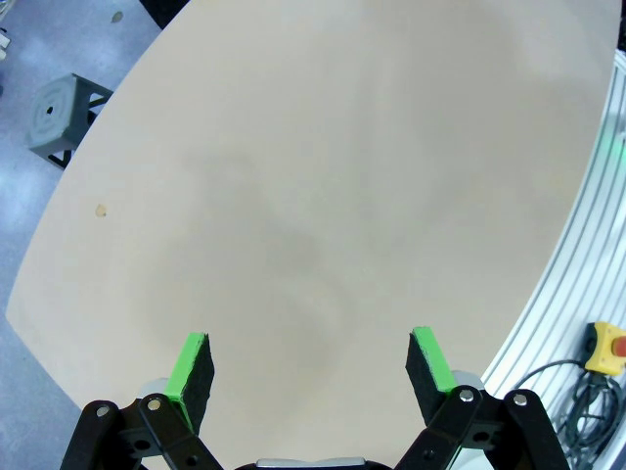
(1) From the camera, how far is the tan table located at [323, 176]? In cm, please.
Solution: 38.0 cm
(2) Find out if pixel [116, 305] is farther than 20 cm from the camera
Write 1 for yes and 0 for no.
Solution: 1
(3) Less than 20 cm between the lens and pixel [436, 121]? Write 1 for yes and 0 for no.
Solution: 0
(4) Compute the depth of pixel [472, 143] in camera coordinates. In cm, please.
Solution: 37.0 cm
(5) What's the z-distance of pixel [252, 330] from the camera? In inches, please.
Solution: 14.7 in
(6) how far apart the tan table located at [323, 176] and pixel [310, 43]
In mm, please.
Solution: 177 mm
